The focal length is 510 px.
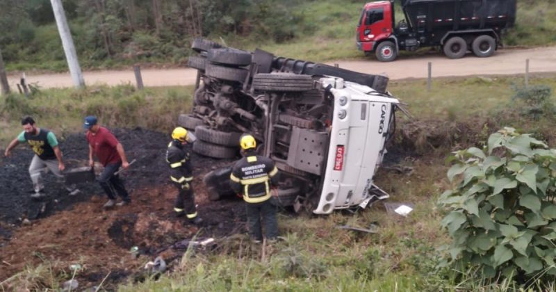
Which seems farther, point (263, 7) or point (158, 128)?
point (263, 7)

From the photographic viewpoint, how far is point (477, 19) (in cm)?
1678

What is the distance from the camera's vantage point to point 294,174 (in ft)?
23.4

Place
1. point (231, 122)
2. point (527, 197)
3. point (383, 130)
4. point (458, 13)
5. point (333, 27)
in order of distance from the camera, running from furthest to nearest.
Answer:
point (333, 27) > point (458, 13) > point (231, 122) > point (383, 130) > point (527, 197)

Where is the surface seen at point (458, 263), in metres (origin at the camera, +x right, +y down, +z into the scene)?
(1.28, 0.84, 3.64)

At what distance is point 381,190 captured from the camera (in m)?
7.97

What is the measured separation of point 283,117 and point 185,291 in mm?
3841

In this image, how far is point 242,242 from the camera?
20.2ft

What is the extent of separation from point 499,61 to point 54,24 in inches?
833

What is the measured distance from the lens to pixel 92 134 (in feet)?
24.1

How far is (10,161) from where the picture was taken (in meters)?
9.11

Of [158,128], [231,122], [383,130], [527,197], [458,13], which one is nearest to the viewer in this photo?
[527,197]

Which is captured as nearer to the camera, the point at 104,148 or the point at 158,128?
the point at 104,148

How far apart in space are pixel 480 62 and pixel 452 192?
1329 cm

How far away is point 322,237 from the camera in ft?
20.8

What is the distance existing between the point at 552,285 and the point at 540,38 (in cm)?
1757

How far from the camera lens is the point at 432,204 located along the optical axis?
7.19 metres

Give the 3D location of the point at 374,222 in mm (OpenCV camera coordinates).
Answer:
(1308, 1034, 6984)

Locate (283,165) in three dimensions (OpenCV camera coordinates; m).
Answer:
(0.07, 0.28, 7.15)

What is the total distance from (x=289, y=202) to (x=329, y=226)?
0.79m

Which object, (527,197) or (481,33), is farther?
(481,33)

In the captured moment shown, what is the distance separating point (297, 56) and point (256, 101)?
11.5 m

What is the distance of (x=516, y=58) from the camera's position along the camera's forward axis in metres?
16.0
